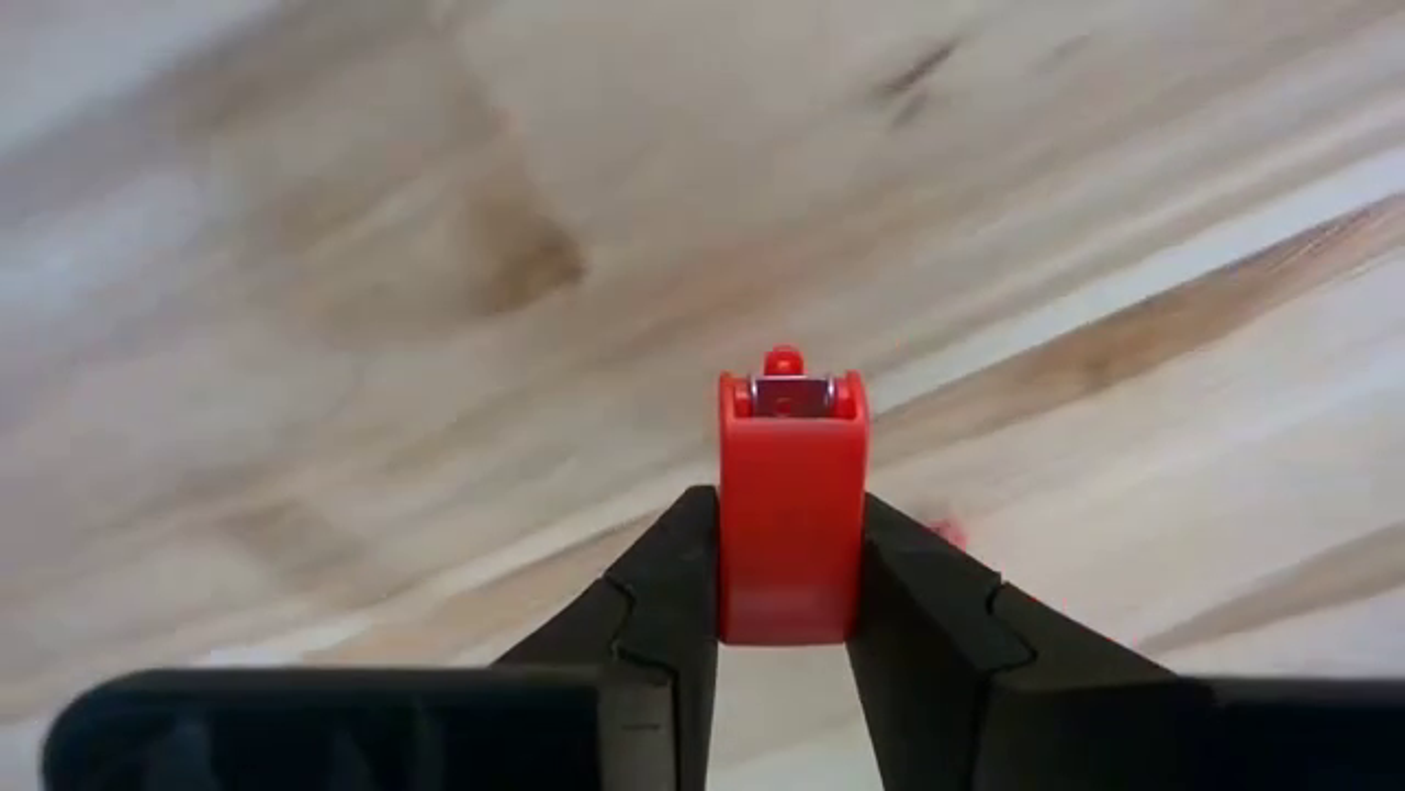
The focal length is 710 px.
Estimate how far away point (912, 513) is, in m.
0.138
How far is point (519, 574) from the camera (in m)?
0.129
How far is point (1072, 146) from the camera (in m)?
0.101
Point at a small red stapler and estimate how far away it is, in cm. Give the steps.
Pixel: (791, 440)
Edges: (793, 350), (793, 644)
Size in pixels = 644 - 350 = 294 px
Physical size ≈ 3.7 cm
Depth = focal length * physical size / size in pixels = 710 * 3.7 / 294 = 8.9 cm
